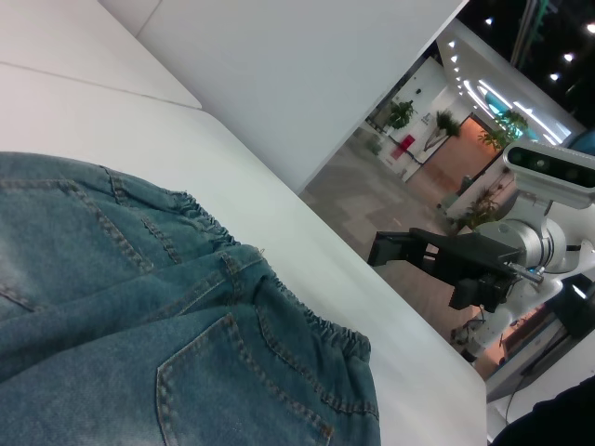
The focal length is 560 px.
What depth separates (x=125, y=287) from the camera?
0.328m

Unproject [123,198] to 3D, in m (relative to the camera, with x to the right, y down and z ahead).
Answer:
(-0.135, -0.023, 0.457)

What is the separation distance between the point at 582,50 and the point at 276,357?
5.425 meters

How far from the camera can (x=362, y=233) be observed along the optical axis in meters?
4.089

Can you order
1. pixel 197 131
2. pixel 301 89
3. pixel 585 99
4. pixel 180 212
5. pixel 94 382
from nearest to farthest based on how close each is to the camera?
pixel 94 382 < pixel 180 212 < pixel 197 131 < pixel 301 89 < pixel 585 99

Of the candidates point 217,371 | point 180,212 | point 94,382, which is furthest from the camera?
point 180,212

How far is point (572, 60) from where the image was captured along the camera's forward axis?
4.996 m

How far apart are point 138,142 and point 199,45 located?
399 millimetres

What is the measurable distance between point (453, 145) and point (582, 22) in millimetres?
1455

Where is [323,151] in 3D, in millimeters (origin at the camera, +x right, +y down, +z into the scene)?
(50, -118, 894)

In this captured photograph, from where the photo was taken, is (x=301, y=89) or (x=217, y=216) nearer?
(x=217, y=216)

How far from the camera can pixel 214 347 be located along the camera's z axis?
14.61 inches

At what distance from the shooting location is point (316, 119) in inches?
35.07

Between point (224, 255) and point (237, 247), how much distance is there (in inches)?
1.14

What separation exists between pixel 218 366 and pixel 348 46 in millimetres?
633

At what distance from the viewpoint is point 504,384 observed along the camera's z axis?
2.168 metres

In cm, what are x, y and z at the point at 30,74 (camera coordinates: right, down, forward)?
(-25.1, -14.6, 54.9)

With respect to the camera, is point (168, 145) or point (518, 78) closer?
point (168, 145)

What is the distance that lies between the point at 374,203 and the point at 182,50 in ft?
13.106

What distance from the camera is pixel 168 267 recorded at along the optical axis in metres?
0.389

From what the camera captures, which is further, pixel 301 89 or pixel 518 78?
pixel 518 78

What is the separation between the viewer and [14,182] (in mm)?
365

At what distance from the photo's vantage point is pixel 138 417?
27.8 centimetres
